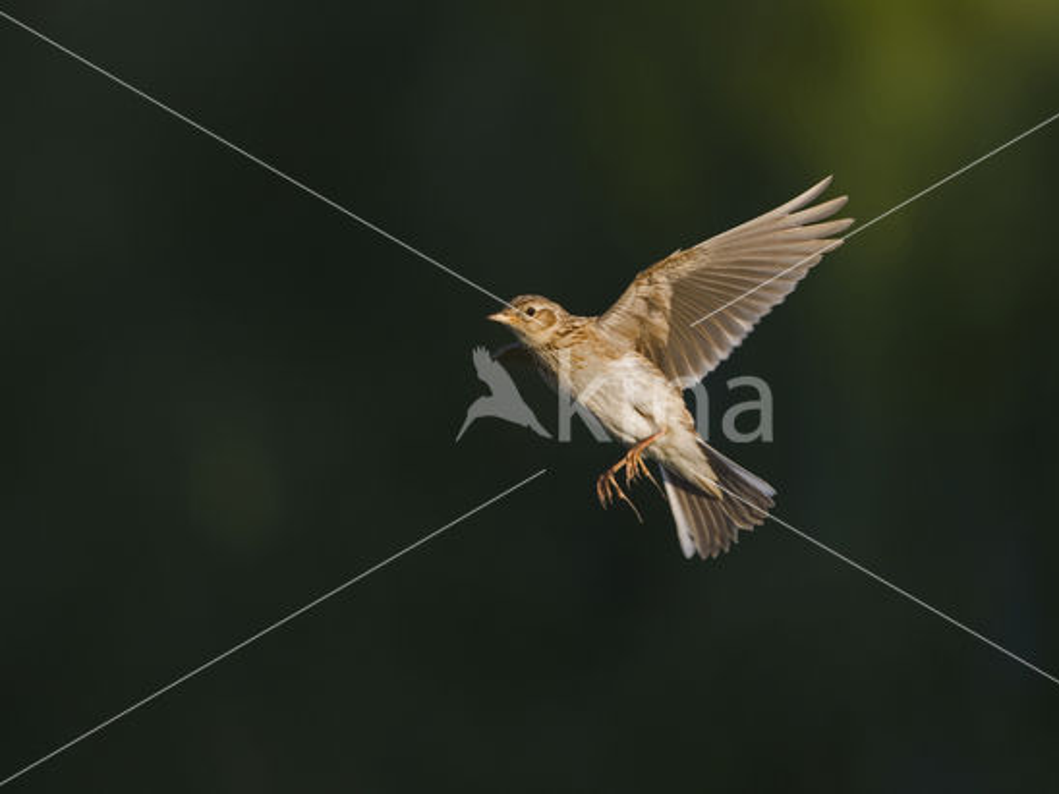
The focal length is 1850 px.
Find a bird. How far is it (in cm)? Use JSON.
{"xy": [679, 358], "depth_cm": 95.3}
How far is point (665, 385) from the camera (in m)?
0.94
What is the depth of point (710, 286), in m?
0.96
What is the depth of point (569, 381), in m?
0.92
